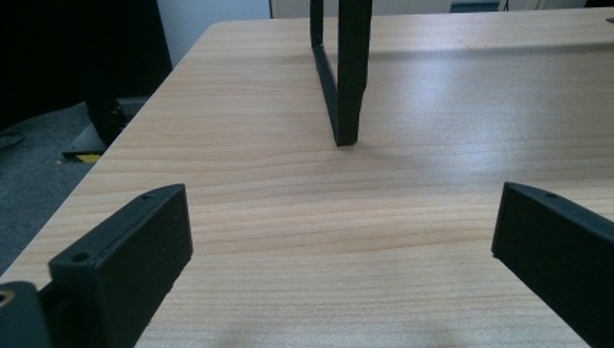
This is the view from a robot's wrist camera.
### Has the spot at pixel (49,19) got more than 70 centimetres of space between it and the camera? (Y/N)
Y.

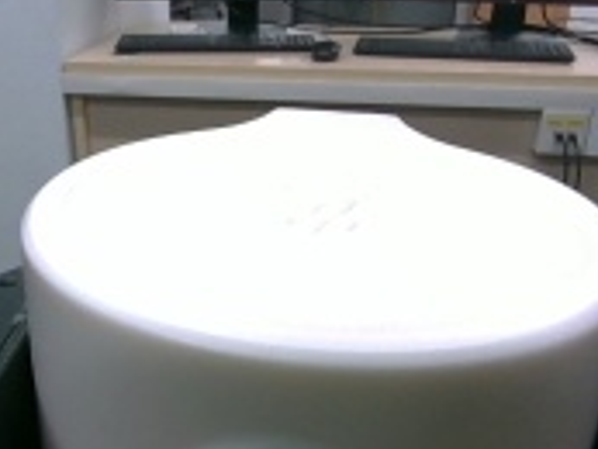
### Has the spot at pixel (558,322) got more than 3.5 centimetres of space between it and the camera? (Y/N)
Y.

